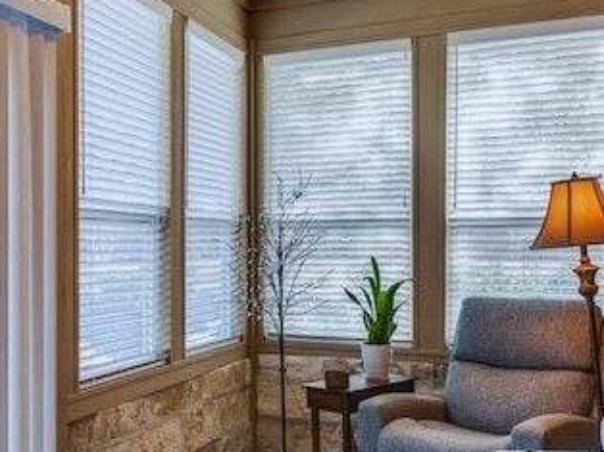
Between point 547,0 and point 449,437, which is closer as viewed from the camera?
point 449,437

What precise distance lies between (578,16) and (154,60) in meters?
2.21

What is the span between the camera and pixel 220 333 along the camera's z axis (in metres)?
4.41

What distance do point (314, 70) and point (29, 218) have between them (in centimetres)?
255

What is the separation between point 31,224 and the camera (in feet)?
8.51

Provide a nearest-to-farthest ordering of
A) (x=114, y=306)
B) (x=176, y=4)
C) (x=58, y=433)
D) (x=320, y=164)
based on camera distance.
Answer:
(x=58, y=433) → (x=114, y=306) → (x=176, y=4) → (x=320, y=164)

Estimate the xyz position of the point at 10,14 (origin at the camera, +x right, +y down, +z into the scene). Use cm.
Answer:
(-95, -69, 253)

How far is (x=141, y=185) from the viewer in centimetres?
359

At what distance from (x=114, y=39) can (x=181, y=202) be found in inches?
35.4

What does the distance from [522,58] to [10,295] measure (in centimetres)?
305

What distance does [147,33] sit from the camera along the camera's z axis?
3.70m

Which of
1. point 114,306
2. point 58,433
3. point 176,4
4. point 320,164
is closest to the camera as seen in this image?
point 58,433

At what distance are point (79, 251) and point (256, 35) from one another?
2.25 meters

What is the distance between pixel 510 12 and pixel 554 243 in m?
1.64

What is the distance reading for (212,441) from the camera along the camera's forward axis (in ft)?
13.9

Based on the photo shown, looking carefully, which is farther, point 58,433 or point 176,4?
point 176,4

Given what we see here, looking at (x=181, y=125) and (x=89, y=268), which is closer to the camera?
(x=89, y=268)

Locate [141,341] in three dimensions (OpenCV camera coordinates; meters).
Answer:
(-0.76, 0.54, 3.56)

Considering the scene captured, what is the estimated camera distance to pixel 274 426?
4745 millimetres

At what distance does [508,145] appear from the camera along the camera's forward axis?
436 centimetres

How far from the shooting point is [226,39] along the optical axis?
4537 mm

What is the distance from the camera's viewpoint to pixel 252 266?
4.71m

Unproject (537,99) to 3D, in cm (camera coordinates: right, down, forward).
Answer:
(125, -67, 431)
